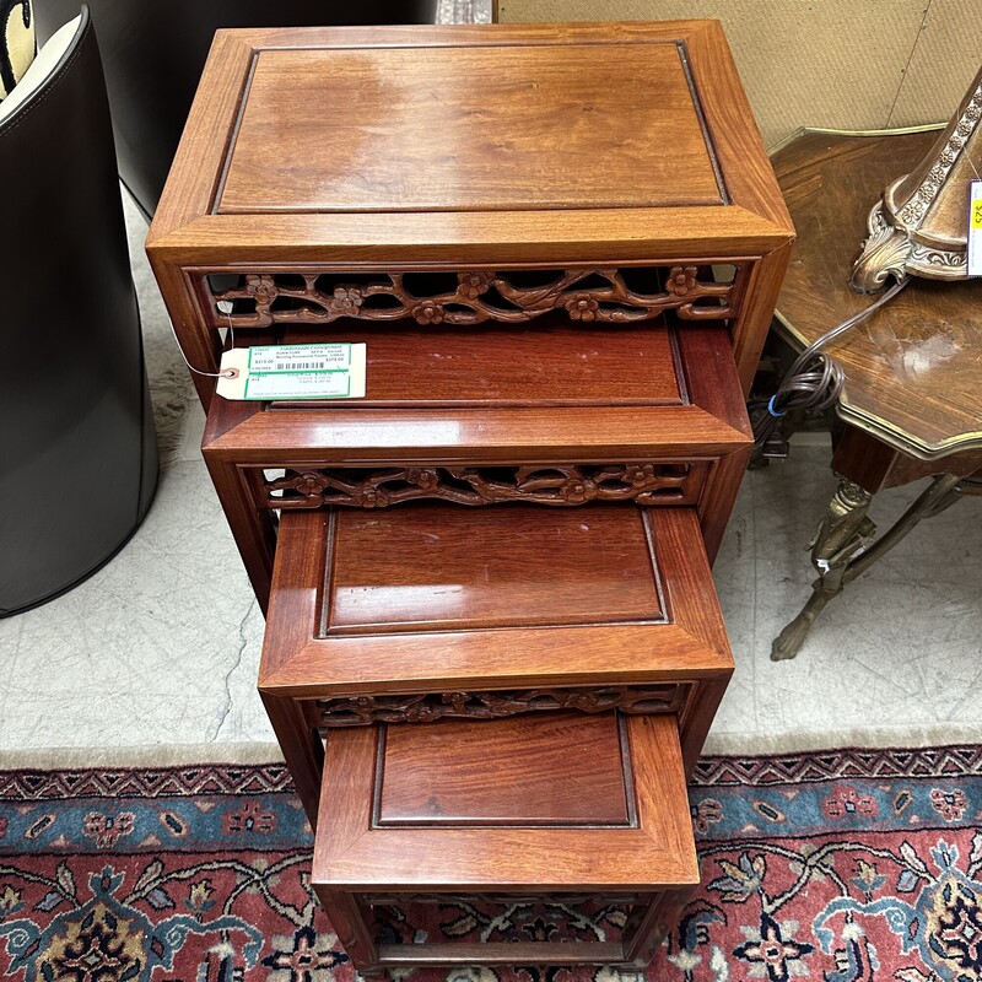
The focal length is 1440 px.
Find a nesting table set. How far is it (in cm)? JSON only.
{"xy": [486, 449], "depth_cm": 117.2}
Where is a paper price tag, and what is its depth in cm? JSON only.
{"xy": [293, 372], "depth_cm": 119.6}
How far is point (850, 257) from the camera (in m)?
1.36
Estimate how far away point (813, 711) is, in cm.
151.4
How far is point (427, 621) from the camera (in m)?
1.18
